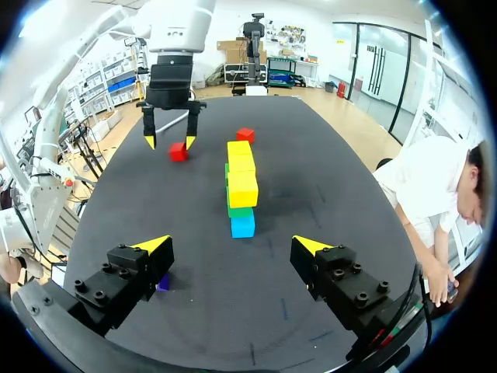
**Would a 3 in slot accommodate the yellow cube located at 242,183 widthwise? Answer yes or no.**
yes

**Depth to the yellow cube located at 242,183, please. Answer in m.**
0.175 m

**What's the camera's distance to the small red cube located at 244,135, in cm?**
35.6 cm

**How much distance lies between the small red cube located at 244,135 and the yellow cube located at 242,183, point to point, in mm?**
209 mm

